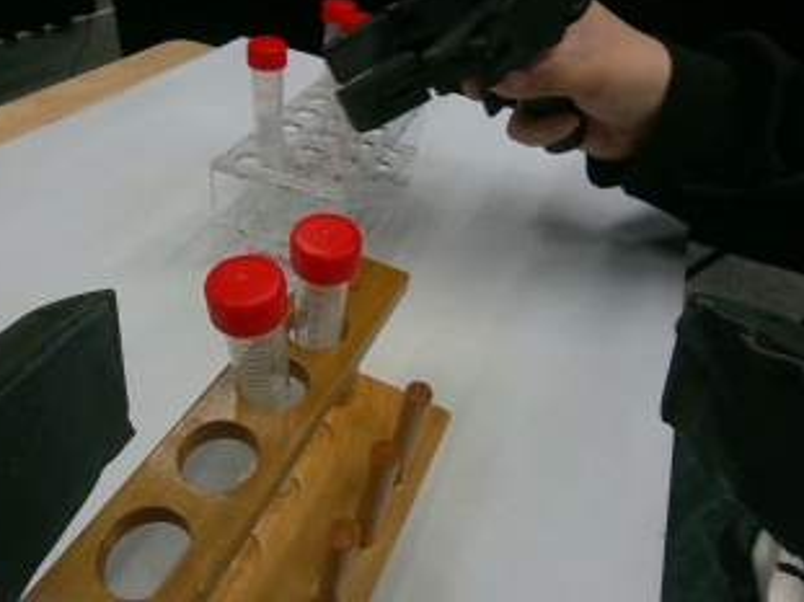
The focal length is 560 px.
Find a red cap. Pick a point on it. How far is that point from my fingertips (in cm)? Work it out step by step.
Where the fingertips would meet: at (389, 330), depth ≈ 11.4 cm
Red cap: at (327, 241), depth ≈ 16.0 cm
Forward = object depth - fingertip depth = 16.0 - 11.4 = 4.6 cm
Right of the fingertips ≈ -1.4 cm
Down from the fingertips ≈ -2.2 cm
Straight-line distance = √(forward² + right² + down²) = √(4.6² + (-1.4)² + (-2.2)²) = 5.3 cm
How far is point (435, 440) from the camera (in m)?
0.251
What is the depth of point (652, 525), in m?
0.243
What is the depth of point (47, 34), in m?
2.259
